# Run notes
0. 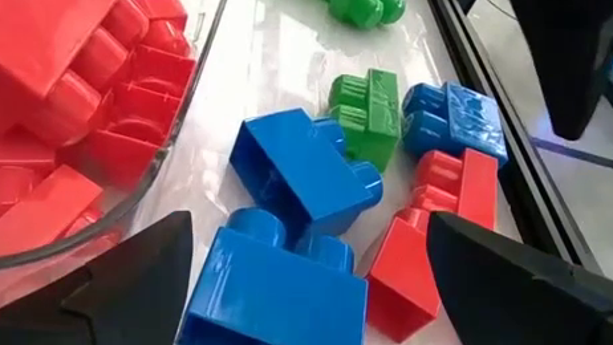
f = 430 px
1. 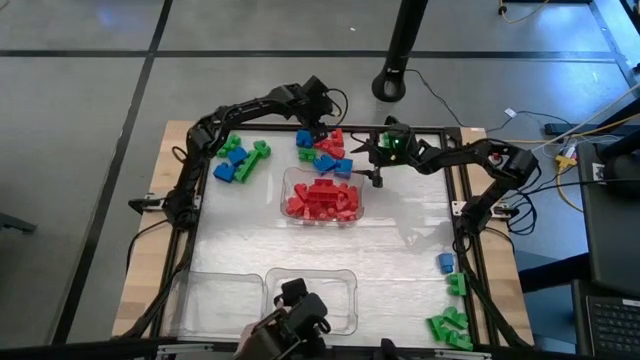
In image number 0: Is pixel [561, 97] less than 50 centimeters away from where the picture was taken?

yes

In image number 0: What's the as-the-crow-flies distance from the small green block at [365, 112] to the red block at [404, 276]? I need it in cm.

10.7

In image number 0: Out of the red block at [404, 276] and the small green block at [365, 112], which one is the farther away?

small green block

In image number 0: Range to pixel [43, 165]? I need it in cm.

14.9

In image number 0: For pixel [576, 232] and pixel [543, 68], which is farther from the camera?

pixel [576, 232]

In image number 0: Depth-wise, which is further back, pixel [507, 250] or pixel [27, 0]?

pixel [27, 0]

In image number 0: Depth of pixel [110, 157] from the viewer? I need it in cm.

17.5

